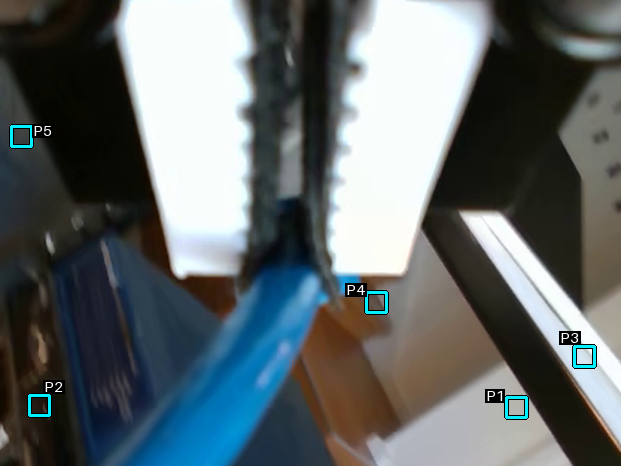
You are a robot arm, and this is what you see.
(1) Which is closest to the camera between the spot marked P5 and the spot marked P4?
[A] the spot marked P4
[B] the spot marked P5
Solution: [B]
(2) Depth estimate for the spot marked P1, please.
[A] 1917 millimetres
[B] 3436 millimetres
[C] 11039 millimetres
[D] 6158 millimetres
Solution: [B]
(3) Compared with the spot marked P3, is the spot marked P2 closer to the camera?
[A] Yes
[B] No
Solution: [B]
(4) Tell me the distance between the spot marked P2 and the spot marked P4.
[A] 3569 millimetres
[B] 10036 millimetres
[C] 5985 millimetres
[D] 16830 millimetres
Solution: [A]
